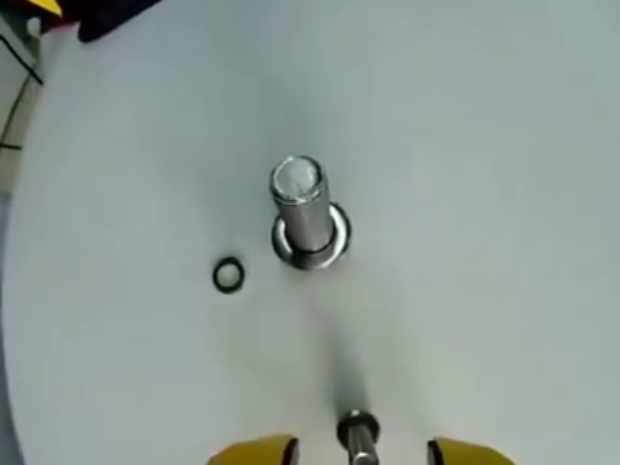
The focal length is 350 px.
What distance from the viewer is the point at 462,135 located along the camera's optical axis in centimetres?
19.1

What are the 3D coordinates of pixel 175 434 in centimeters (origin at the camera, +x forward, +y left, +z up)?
(14.7, 7.2, -9.9)

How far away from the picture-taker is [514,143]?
18.7 cm

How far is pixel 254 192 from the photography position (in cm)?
18.9

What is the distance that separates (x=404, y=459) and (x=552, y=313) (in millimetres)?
109

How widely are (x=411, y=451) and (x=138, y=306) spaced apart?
16.1cm

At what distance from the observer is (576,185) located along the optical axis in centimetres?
17.4

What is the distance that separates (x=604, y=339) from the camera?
13.9 centimetres

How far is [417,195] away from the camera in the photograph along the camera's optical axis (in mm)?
179

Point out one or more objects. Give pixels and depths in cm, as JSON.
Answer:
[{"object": "small bolt", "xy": [360, 442], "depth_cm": 11.7}, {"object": "large bolt", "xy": [300, 203], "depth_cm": 11.3}]

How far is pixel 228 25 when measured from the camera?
0.25 meters

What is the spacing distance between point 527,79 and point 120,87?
31.8cm

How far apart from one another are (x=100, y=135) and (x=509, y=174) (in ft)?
0.93

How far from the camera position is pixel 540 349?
143 mm

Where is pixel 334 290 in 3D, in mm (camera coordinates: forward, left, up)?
(165, -12, -28)

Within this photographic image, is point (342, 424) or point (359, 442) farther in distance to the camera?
point (342, 424)

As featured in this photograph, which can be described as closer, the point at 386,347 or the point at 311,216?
the point at 311,216

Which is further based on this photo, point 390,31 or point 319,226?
point 390,31
